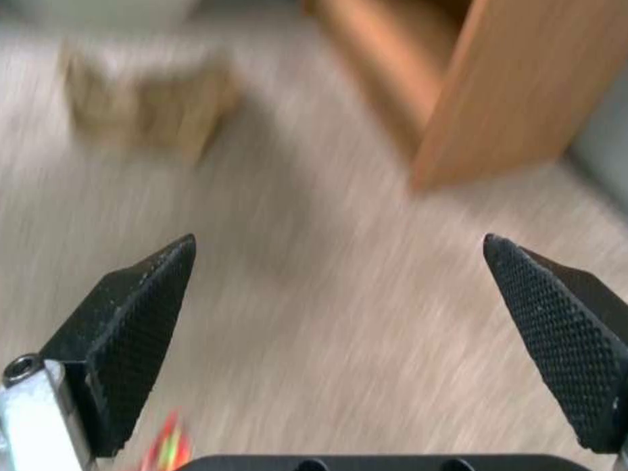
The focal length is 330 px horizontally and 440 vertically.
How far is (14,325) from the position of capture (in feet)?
0.758

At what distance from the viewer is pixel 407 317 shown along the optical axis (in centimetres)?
30.6

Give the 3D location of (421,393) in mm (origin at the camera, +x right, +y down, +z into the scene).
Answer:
(90, 99, 274)

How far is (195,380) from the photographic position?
24.1 cm

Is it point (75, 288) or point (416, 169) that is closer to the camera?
point (75, 288)

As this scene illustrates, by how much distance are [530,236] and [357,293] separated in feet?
0.810

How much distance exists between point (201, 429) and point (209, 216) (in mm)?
145

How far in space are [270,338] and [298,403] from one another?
45 millimetres

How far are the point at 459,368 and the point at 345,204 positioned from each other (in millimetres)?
163

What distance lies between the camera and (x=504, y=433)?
0.274 meters

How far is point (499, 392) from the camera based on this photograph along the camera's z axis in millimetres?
290

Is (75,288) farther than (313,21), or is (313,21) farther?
(313,21)

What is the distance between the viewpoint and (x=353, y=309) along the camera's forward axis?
298 millimetres

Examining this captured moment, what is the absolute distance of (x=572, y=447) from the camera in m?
0.285

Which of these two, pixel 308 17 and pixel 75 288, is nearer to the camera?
pixel 75 288

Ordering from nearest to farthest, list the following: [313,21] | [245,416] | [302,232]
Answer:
[245,416] < [302,232] < [313,21]

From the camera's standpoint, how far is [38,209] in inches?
10.93

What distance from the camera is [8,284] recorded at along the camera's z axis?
24.3 centimetres

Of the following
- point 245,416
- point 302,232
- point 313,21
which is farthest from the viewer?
point 313,21

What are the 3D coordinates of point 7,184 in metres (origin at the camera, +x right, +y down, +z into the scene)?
(-0.266, -0.033, 0.281)

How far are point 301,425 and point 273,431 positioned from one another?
0.021 meters

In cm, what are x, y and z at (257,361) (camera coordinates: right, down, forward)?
(-4.4, 7.5, 25.7)

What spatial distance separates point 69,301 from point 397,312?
27.0cm
